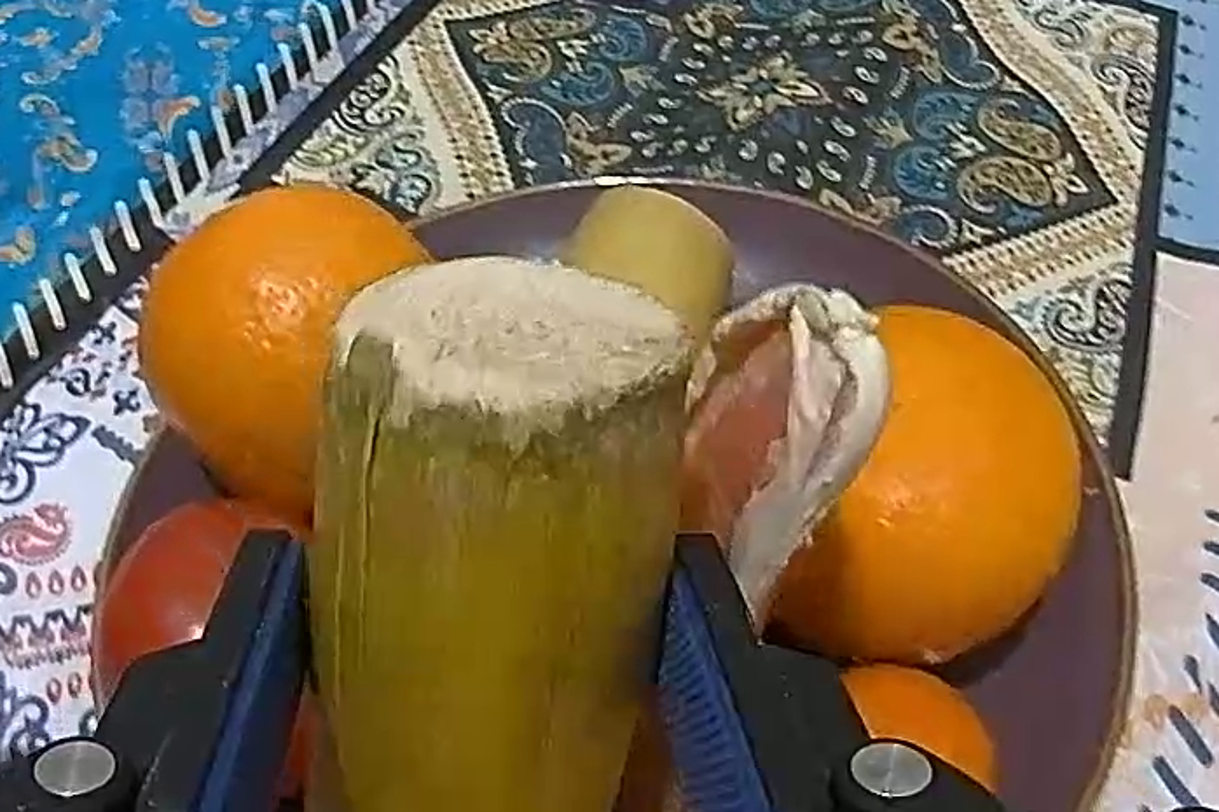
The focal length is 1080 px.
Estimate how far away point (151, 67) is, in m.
0.331
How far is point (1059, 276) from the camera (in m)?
0.242
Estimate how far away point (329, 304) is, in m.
0.176
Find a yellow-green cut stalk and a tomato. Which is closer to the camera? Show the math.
Yellow-green cut stalk: at (507, 404), depth: about 9.3 cm
Tomato: at (168, 578), depth: about 15.9 cm
Compare the depths: 9.3 < 15.9
Closer: yellow-green cut stalk
